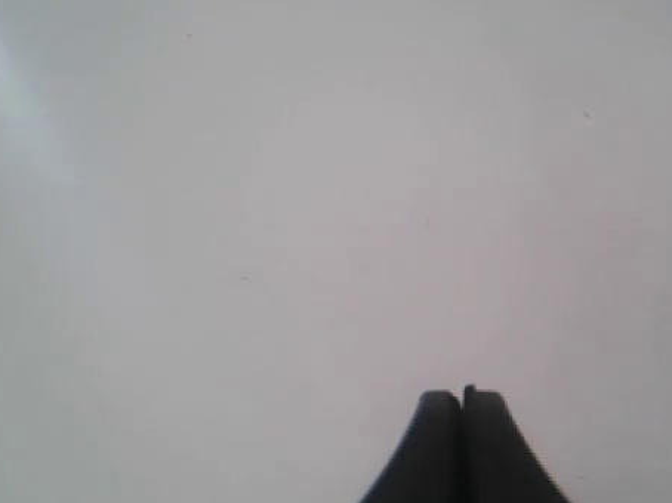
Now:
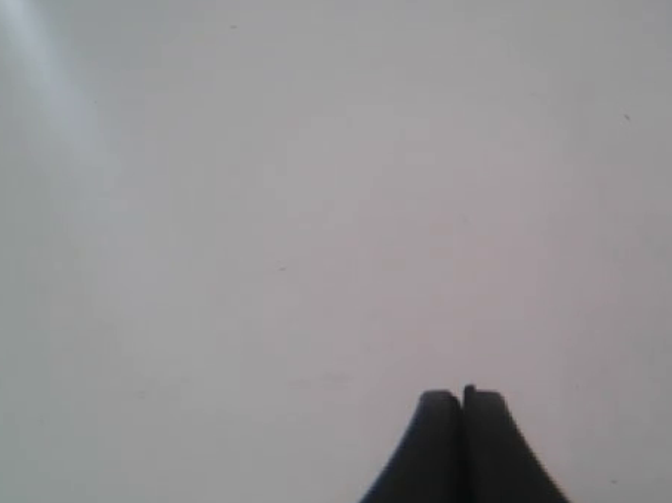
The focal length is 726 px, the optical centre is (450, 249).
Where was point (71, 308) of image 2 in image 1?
[27, 327]
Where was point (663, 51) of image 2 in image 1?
[620, 48]
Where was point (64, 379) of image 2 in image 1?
[21, 400]
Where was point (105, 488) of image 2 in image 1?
out of view
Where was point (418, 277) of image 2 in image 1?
[382, 282]
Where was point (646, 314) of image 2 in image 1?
[609, 310]
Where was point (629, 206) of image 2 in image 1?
[591, 203]
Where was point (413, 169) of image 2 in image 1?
[375, 173]
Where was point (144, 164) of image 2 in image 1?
[99, 177]
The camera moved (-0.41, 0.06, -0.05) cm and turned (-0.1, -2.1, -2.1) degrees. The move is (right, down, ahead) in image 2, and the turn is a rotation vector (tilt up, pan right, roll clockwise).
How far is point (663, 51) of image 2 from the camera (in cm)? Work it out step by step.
Match in image 1: (620, 48)
Lens distortion: small
Corrected for the turn = (620, 48) rotated by (0.1, 2.1, 2.1) degrees = (656, 52)
Parallax in x = 656 - 663 = -7 px, too small to triangulate
Depth ~ 46.1 cm
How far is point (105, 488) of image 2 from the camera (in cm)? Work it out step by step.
Match in image 1: out of view, so can't triangulate
Depth ~ 24.5 cm
